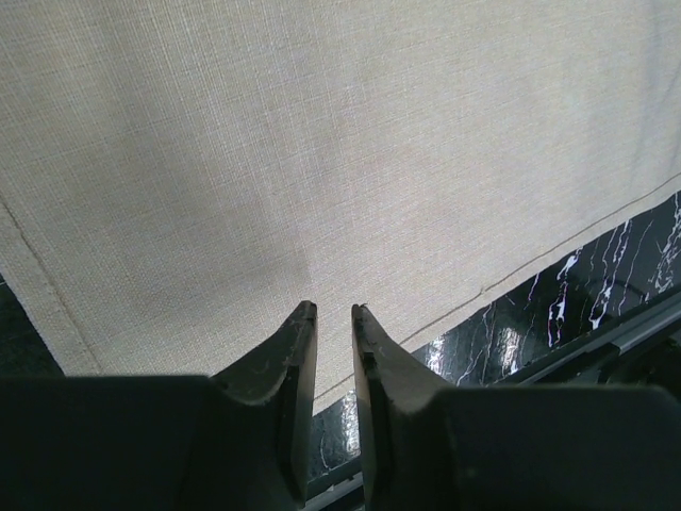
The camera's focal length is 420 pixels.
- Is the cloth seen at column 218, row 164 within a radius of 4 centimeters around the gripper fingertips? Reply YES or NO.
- NO
